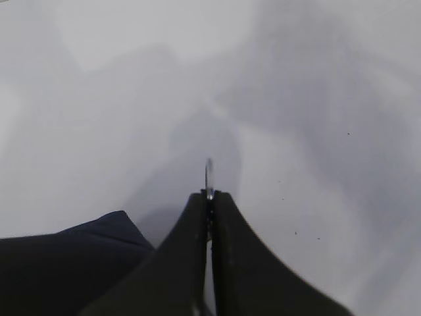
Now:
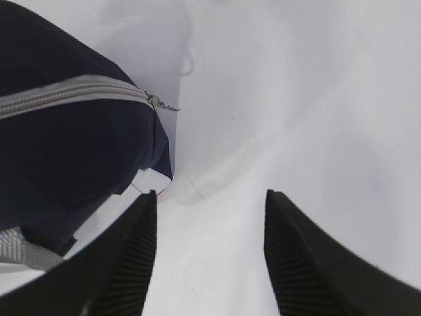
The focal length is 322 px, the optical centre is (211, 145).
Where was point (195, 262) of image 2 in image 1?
out of view
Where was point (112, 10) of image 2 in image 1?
[126, 130]
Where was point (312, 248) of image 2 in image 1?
on the gripper
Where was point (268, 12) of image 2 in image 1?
[299, 84]
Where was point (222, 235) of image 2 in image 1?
out of view
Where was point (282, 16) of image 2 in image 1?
[318, 84]
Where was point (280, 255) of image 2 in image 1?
on the gripper
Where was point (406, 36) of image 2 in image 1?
out of view
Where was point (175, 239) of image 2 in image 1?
out of view
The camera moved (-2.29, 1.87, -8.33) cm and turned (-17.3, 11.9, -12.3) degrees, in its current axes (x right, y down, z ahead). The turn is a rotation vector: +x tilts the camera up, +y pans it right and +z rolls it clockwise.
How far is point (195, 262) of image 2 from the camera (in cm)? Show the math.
Match in image 1: out of view, so can't triangulate
Depth by eye: about 34.8 cm
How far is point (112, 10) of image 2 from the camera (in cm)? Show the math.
Match in image 1: (126, 130)
Lens distortion: small
With the camera's turn undone = (126, 130) rotated by (17.3, -11.9, 12.3) degrees = (57, -7)
Shift in x = 57 - 112 = -55 px
Pixels from centre = 57 - 211 = -154 px
Depth = (focal length * move right - pixels from centre * move ahead) / shift = (322 * (-2.29) - (-154) * (-8.33)) / (-55) = (-737.38 - 1282.82) / (-55) = -2020.2 / (-55) = 36.7 cm
